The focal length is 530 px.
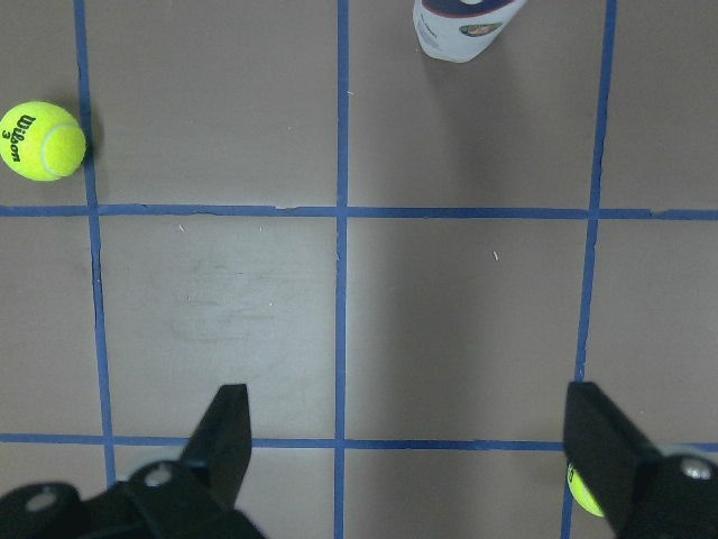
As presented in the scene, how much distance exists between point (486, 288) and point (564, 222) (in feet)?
0.317

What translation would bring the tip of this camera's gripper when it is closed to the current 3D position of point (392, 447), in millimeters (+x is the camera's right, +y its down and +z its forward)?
(13, 146, 380)

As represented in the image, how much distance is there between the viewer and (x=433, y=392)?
20.83 inches

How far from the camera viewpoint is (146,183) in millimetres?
498

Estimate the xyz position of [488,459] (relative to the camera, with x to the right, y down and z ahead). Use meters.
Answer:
(0.124, 0.198, 0.540)

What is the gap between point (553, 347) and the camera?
521mm

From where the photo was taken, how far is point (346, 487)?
1.792 feet

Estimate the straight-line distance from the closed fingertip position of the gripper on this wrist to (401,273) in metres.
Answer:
0.354

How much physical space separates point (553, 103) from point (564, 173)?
65 millimetres

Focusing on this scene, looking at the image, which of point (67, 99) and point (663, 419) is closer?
point (67, 99)

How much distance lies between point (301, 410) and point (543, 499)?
0.883 feet

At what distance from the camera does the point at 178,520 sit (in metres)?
0.082

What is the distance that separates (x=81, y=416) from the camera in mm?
536

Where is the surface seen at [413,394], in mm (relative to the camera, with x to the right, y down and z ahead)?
(46, 128, 530)

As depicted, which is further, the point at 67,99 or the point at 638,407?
the point at 638,407

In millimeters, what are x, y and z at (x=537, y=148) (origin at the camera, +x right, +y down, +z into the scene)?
(159, -111, 491)

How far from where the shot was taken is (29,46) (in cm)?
47.9

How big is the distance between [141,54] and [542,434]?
1.751 ft

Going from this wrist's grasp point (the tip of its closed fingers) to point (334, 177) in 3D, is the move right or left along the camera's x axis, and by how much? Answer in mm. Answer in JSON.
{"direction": "left", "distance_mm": 43}

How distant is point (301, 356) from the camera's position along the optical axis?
52.4 cm

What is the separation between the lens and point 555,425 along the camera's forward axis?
0.533 meters

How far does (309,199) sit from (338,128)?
7.1cm

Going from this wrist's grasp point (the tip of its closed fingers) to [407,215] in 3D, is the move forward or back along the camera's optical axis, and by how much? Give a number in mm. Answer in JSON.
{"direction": "forward", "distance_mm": 342}

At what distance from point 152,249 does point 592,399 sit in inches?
18.29

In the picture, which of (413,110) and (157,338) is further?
(157,338)
